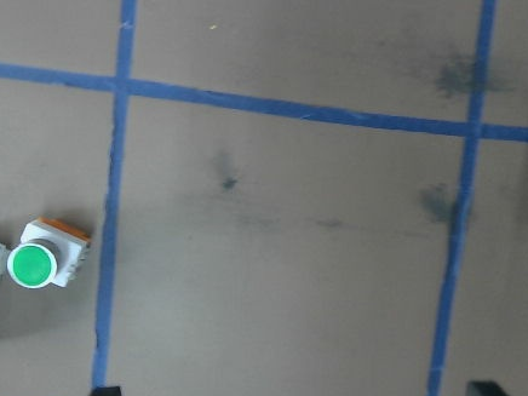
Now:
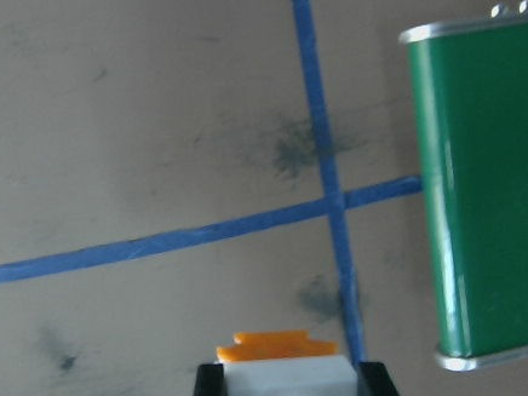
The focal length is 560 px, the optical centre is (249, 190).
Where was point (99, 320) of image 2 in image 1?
[263, 159]
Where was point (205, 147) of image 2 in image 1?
[386, 51]
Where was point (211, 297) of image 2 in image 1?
[352, 171]
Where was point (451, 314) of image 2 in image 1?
out of view
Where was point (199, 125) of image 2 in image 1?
[387, 32]
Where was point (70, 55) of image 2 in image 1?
out of view
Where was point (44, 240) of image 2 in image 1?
[243, 82]
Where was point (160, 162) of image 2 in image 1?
[349, 52]
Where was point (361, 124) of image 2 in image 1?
[513, 73]
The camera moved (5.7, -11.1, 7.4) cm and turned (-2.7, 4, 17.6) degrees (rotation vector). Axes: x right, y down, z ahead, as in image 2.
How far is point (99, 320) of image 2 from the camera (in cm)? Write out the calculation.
In image 1: (263, 159)
Lens distortion: small
With the camera's turn undone = (263, 159) rotated by (2.7, -4, -17.6) degrees = (210, 136)
Shift in y = 136 - 320 = -184 px
Pixels from centre = 136 - 190 = -54 px
Depth = (focal length × move down - pixels from centre × move ahead) / shift = (560 × (-11.1) - (-54) × 7.4) / (-184) = (-6216 - (-399.6)) / (-184) = -5816.4 / (-184) = 31.6 cm
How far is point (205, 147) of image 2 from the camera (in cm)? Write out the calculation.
In image 1: (386, 51)
Lens distortion: small
With the camera's turn undone = (386, 51) rotated by (2.7, -4, -17.6) degrees = (295, -4)
Shift in y = -4 - 147 = -151 px
Pixels from centre = -4 - 190 = -194 px
Depth = (focal length × move down - pixels from centre × move ahead) / shift = (560 × (-11.1) - (-194) × 7.4) / (-151) = (-6216 - (-1435.6)) / (-151) = -4780.4 / (-151) = 31.7 cm
